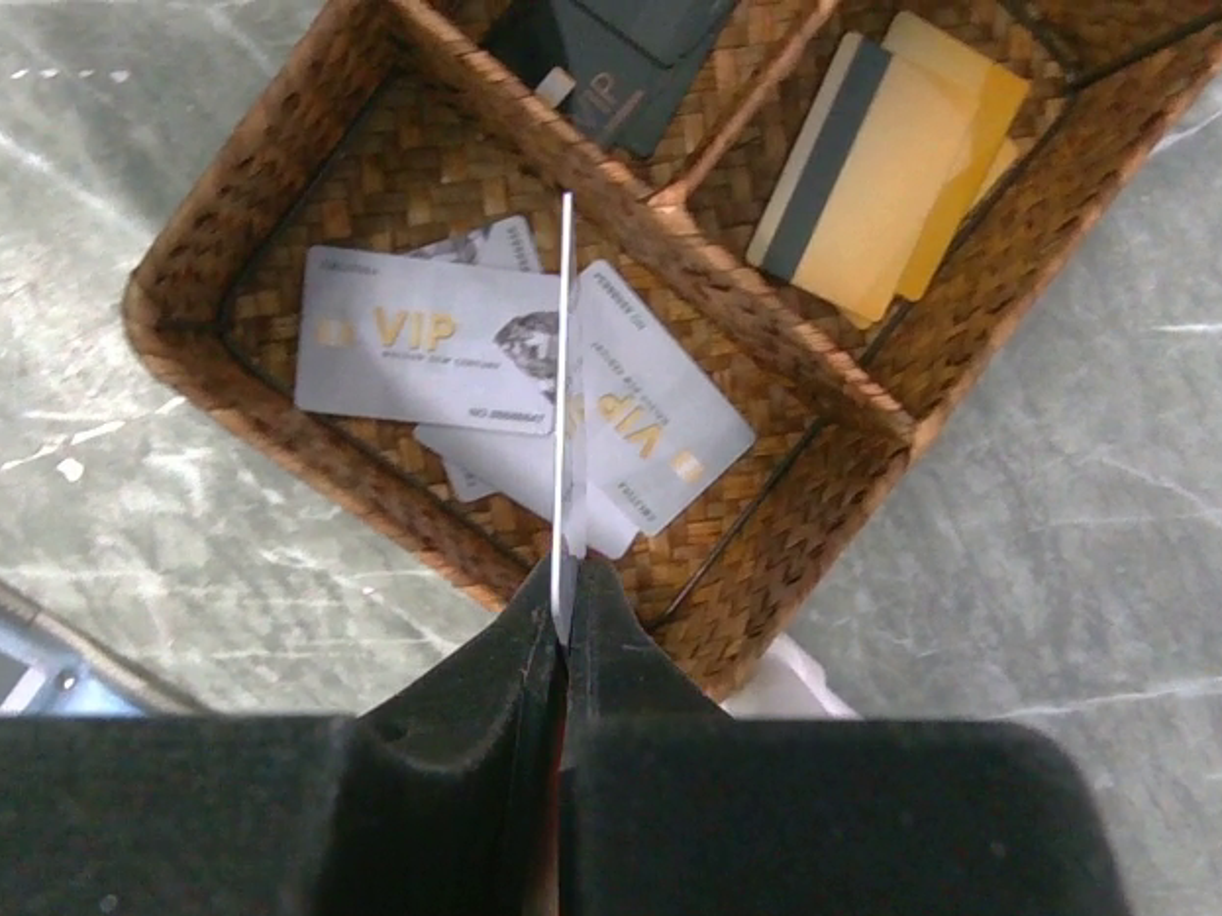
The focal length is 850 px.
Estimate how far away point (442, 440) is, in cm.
29.0
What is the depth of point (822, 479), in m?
0.279
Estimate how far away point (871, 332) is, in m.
0.307
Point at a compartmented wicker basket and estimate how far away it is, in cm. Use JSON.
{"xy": [399, 146], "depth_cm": 27.9}
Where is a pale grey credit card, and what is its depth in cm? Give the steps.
Location: (428, 344)
Opposite edges: (422, 421), (438, 261)
Apparent size = √((438 − 422)² + (421 − 261)²) = 161 px
Real size ≈ 5.3 cm
Depth = focal length × real size / apparent size = 850 × 5.3 / 161 = 28.0 cm
